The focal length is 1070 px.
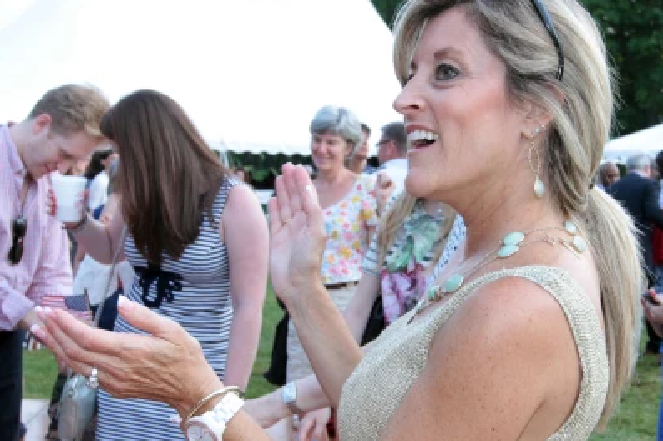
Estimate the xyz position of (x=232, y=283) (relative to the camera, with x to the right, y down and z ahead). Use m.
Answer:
(-0.34, 0.22, 3.72)

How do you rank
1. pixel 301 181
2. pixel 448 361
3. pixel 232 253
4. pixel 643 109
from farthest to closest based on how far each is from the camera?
pixel 643 109, pixel 232 253, pixel 301 181, pixel 448 361

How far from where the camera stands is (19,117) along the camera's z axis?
14.7 m

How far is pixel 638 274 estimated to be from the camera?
1872mm

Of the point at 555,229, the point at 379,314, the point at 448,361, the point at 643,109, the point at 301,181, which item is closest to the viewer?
the point at 448,361

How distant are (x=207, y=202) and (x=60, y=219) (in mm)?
588

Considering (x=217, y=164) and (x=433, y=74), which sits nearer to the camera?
(x=433, y=74)

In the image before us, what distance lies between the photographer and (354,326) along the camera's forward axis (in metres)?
4.65

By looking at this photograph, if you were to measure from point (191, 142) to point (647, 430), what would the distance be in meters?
5.52

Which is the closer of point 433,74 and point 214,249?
point 433,74

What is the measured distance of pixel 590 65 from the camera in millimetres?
1754

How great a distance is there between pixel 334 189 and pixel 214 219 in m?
2.12

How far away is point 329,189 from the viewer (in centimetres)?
579

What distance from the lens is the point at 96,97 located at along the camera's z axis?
392 centimetres

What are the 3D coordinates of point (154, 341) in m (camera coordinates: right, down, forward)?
(-0.24, 0.17, 1.48)

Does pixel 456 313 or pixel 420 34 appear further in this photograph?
pixel 420 34

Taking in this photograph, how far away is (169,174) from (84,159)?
20.4 inches

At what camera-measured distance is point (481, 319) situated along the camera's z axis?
149cm

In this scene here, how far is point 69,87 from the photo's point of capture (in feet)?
12.8

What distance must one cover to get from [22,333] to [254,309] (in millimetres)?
964

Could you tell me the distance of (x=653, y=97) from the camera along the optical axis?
4701cm

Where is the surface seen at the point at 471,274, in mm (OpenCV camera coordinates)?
(226, 87, 1711)

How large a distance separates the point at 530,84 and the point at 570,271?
1.03 ft
